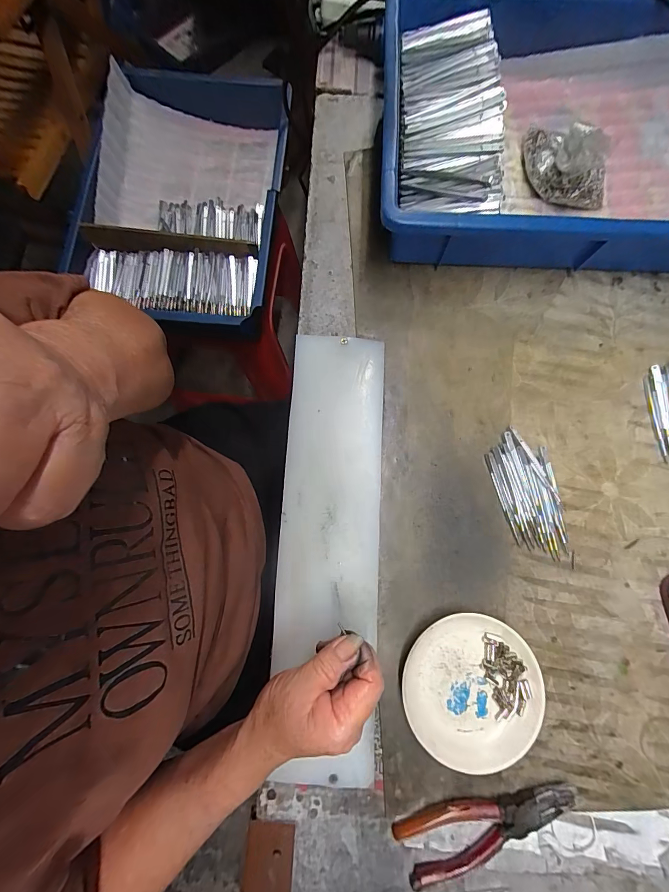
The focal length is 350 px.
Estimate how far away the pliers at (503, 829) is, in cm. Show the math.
Edges: (397, 842), (564, 783)
Real span parallel to the image plane ≈ 14.8 cm
Span in the image = √((564 - 397)² + (842 - 783)²) = 177 px
Depth = focal length × real span / span in the image = 350 × 14.8 / 177 = 29.3 cm
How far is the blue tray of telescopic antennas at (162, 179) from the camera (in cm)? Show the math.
Edges: (194, 74), (157, 319)
Real span parallel to the image plane ≈ 38.6 cm
Span in the image = √((194 - 157)² + (319 - 74)²) = 248 px
Depth = focal length × real span / span in the image = 350 × 38.6 / 248 = 54.5 cm
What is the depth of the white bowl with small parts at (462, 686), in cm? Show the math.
Edges: (472, 612), (472, 776)
Real span parallel to the image plane ≈ 14.3 cm
Span in the image = 776 - 612 = 164 px
Depth = focal length × real span / span in the image = 350 × 14.3 / 164 = 30.5 cm
